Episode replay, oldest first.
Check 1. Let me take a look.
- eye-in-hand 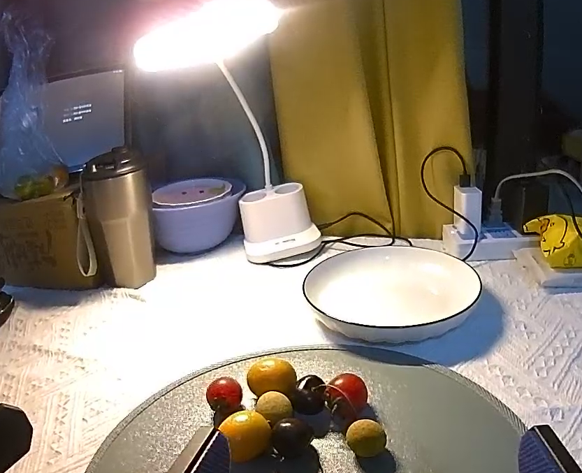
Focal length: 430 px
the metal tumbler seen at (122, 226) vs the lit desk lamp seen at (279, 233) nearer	The metal tumbler
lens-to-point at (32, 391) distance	13.5 in
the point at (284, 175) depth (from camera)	24.4 in
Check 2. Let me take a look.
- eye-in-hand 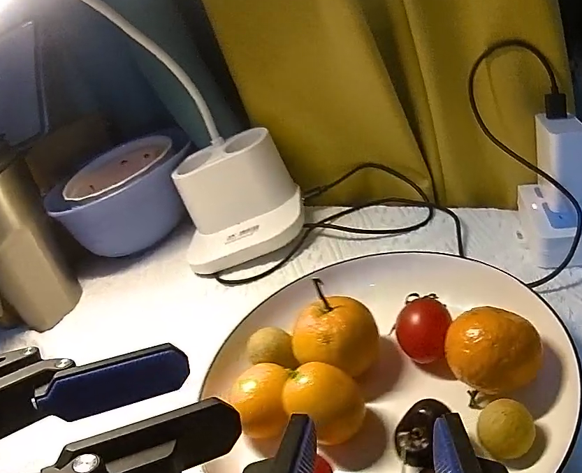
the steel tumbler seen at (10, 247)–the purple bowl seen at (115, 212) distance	3.9 in
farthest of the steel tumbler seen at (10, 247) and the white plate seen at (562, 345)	The steel tumbler
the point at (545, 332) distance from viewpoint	6.6 in
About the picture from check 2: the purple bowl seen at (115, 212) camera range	13.8 in
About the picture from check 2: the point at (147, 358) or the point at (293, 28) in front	The point at (147, 358)
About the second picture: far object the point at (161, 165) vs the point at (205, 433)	The point at (161, 165)
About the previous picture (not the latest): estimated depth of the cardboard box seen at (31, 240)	20.6 in
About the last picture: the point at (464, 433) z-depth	3.7 in
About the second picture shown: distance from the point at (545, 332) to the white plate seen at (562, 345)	0.5 in
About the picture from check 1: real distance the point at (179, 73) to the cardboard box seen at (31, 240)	12.8 in
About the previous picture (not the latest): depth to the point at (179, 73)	24.8 in
